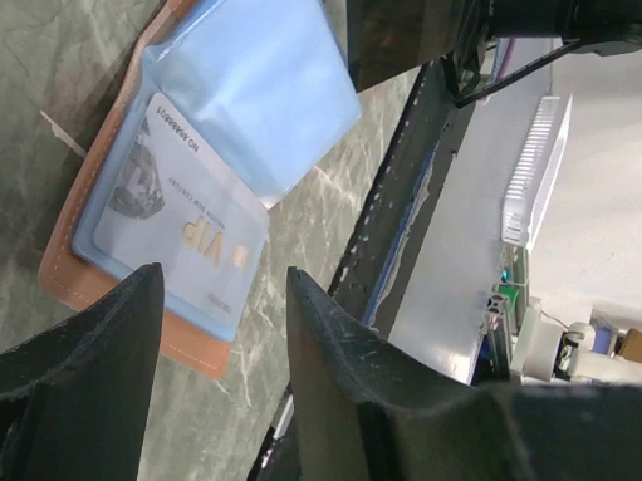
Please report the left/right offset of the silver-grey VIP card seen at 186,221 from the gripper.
15 mm left

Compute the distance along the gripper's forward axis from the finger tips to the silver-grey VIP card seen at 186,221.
38 mm

